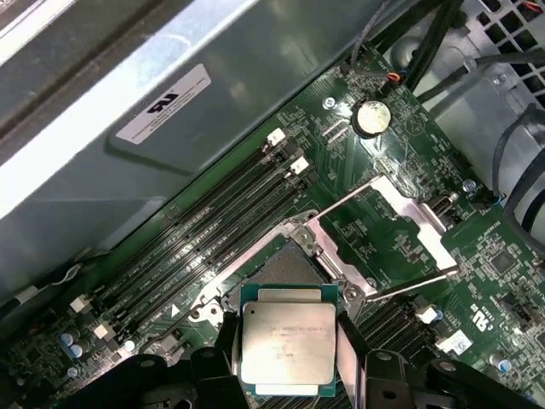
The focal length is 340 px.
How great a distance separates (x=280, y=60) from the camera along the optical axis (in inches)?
5.36

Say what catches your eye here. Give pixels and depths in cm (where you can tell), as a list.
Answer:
- thin lever (413, 284)
- coin battery (368, 116): 20.3 cm
- socket (285, 267): 20.7 cm
- green motherboard (383, 243): 21.2 cm

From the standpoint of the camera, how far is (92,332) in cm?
21.2

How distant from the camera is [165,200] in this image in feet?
0.673

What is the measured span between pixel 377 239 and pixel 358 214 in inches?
0.79

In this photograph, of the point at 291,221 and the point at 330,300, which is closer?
the point at 330,300

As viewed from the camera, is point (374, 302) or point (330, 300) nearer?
point (330, 300)

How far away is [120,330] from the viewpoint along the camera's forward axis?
0.663 ft

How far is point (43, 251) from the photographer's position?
13.7 centimetres

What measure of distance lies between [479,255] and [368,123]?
0.362 ft

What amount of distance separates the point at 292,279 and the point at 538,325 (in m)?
0.163

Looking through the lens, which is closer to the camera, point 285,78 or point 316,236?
point 285,78

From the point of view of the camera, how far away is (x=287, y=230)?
0.209 m

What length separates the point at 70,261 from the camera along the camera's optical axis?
0.608 ft

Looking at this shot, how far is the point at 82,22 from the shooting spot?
5.5cm

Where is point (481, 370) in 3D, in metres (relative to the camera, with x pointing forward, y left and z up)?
(0.216, -0.137, -0.103)

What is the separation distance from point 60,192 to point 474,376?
0.131m

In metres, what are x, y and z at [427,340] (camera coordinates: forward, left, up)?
(0.206, -0.096, -0.080)
